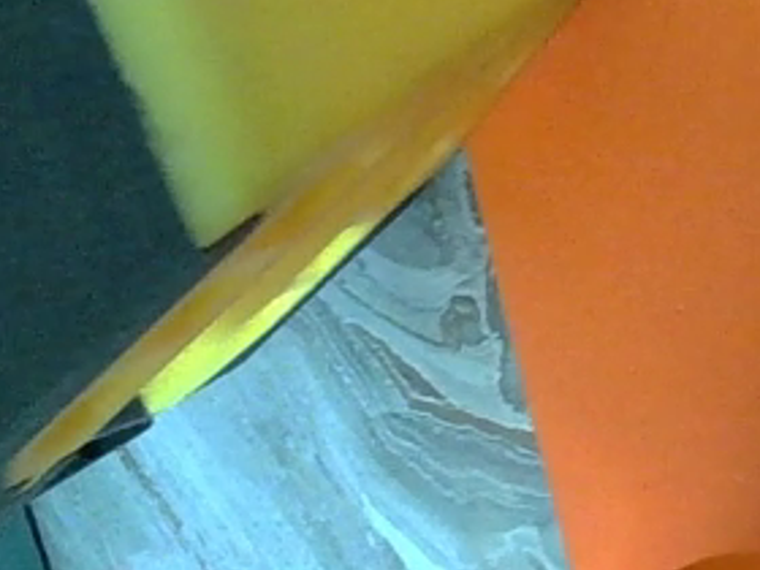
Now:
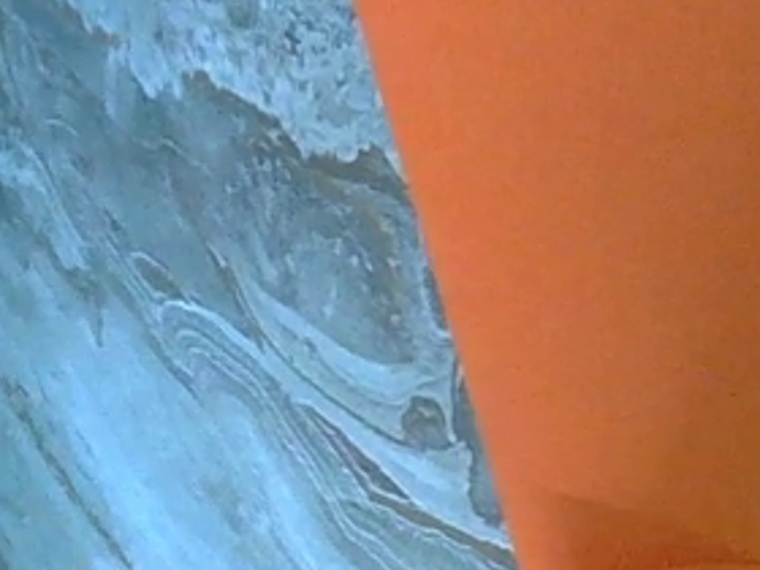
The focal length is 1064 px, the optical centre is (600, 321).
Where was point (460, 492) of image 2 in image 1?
[491, 383]
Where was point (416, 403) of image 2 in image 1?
[454, 302]
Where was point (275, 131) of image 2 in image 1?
hidden
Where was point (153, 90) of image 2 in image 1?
hidden
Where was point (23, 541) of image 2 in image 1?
[74, 521]
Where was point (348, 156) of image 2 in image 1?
hidden
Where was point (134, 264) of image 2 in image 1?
hidden
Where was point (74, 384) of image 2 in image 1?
hidden
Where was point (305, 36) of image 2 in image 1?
out of view
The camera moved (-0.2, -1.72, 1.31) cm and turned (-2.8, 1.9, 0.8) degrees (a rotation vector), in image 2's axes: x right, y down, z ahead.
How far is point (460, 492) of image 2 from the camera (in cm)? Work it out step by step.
Same point in image 1: (491, 383)
Lens distortion: small
With the camera's turn undone = (491, 383) rotated by (2.8, -1.9, -0.8) degrees = (456, 333)
Disparity in y = 333 - 492 = -159 px
Pixels from centre = 333 - 321 = 12 px
Depth = (focal length * move down - pixels from centre * move ahead) / disparity = (1064 * (-1.72) - 12 * 1.31) / (-159) = (-1830.08 - 15.72) / (-159) = -1845.8 / (-159) = 11.6 cm
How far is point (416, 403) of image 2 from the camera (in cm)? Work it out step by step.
Same point in image 1: (454, 302)
Lens distortion: small
With the camera's turn undone = (454, 302) rotated by (2.8, -1.9, -0.8) degrees = (417, 252)
Disparity in y = 252 - 403 = -151 px
Pixels from centre = 252 - 321 = -69 px
Depth = (focal length * move down - pixels from centre * move ahead) / disparity = (1064 * (-1.72) - (-69) * 1.31) / (-151) = (-1830.08 - (-90.39)) / (-151) = -1739.69 / (-151) = 11.5 cm
